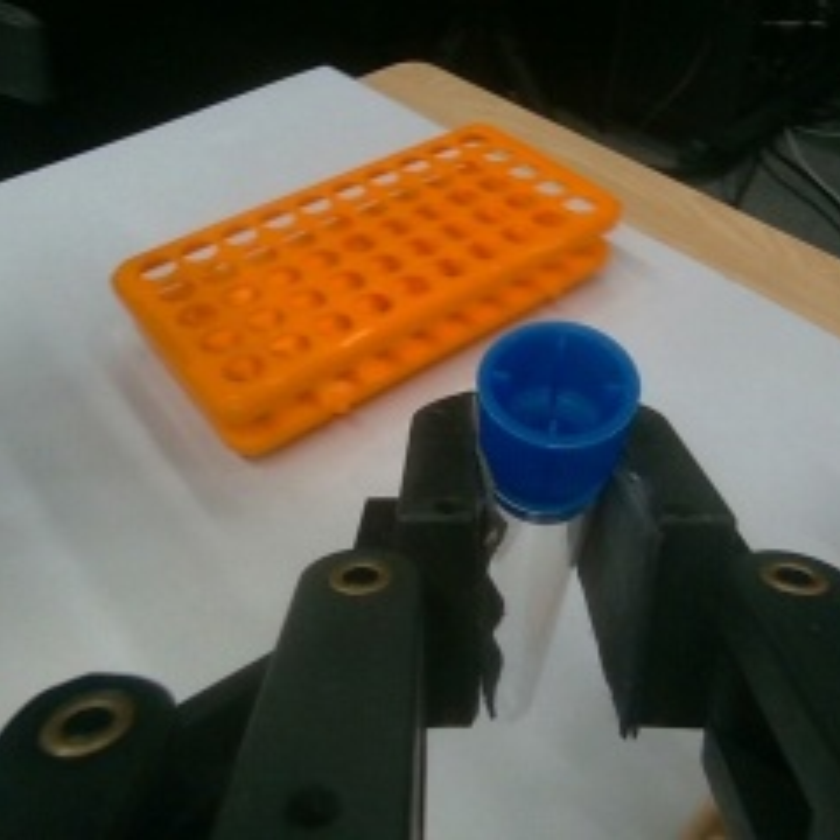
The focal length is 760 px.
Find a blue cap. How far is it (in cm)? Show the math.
Position in the image: (558, 376)
Endpoints: (558, 323), (558, 519)
Apparent span = 519 - 323 = 196 px
Physical span ≈ 1.9 cm
Distance from the camera = focal length · physical span / apparent span = 760 · 1.9 / 196 = 7.4 cm
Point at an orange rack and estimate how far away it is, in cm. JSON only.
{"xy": [316, 295], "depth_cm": 36.1}
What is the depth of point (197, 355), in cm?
32.9
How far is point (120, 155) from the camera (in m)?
0.542
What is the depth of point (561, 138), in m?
0.592
